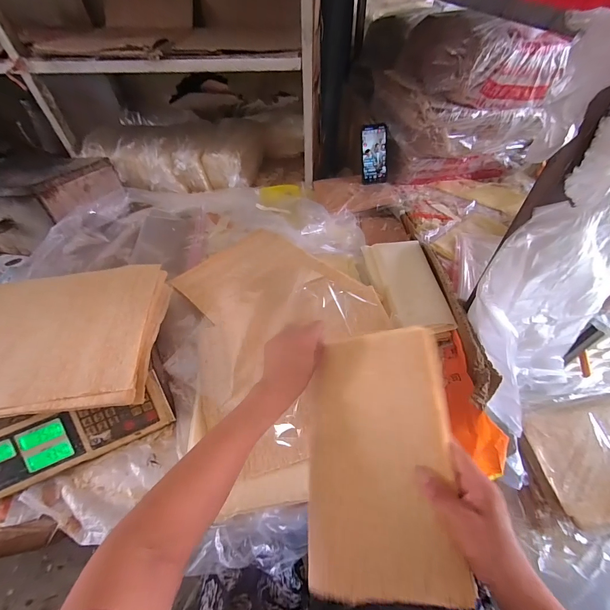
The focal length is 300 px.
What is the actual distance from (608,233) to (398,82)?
715mm

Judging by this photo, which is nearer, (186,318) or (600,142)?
(600,142)

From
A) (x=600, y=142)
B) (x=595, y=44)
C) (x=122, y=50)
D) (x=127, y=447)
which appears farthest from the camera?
(x=122, y=50)

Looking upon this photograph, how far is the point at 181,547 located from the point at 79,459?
312 mm

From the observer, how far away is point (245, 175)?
1001 millimetres

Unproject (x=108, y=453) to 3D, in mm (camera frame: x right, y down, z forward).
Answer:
(-317, 238, 488)

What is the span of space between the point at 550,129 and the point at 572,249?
0.146 m

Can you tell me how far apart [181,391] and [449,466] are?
0.442m

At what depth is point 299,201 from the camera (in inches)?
35.61

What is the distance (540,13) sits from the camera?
397 mm

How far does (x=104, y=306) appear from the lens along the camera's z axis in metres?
0.537

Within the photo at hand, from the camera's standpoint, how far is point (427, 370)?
0.374 metres

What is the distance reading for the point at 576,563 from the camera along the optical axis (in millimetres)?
551

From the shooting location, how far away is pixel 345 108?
1.145 m

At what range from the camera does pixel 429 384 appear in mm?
363

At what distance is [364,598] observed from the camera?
29.8cm

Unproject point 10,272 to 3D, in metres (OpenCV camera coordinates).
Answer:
(-0.644, -0.070, 0.664)

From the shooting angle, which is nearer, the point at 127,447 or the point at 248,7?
the point at 127,447

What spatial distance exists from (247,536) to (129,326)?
0.374 meters

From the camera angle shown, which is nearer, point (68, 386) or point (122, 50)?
point (68, 386)

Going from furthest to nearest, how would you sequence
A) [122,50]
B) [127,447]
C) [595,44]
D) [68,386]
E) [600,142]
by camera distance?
[122,50], [127,447], [68,386], [600,142], [595,44]

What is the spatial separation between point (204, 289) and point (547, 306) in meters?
0.617

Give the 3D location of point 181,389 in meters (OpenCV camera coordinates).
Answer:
(-0.225, 0.154, 0.554)
